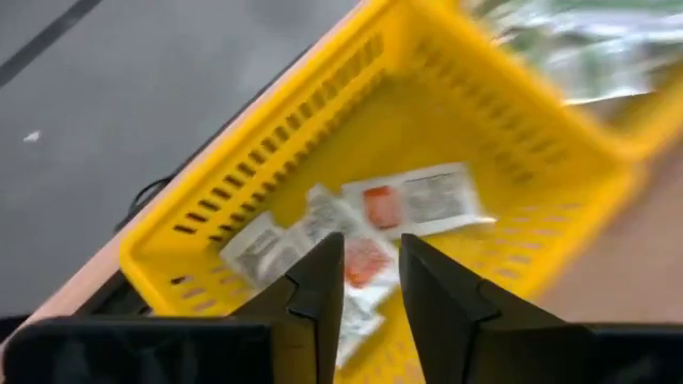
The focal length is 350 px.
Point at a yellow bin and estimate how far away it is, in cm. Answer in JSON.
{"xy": [403, 97], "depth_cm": 17.6}
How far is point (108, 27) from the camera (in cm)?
122.5
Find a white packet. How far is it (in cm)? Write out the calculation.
Position in the image: (421, 202)
Edges: (362, 214), (475, 191)
Apparent size = √((475 − 362)² + (214 − 191)²) = 115 px
True size ≈ 5.5 cm
Depth = focal length × true size ÷ apparent size = 350 × 5.5 ÷ 115 = 16.7 cm
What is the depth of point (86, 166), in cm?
111.6
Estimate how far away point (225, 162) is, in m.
0.128
